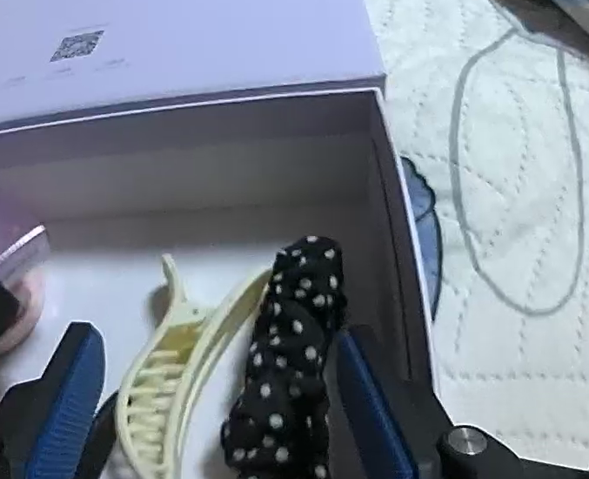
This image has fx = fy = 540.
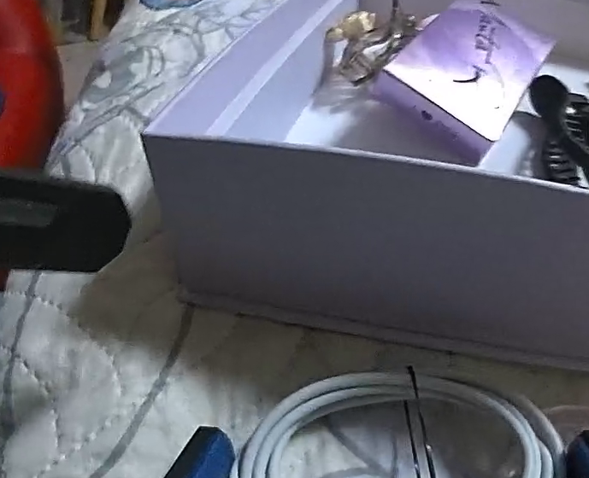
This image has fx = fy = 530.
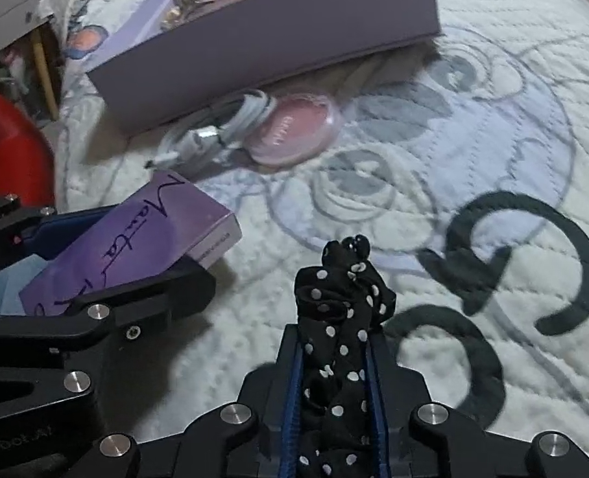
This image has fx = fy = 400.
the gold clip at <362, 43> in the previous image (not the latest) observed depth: 229 mm
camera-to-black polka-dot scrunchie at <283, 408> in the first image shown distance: 138 mm
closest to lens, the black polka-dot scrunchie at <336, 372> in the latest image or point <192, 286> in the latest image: the black polka-dot scrunchie at <336, 372> in the latest image
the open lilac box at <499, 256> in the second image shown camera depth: 110 mm
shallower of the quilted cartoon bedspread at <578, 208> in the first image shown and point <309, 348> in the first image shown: point <309, 348> in the first image shown
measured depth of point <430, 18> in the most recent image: 200 mm
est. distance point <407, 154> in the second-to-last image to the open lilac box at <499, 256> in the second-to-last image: 95 mm
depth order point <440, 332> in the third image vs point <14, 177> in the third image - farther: point <14, 177> in the third image
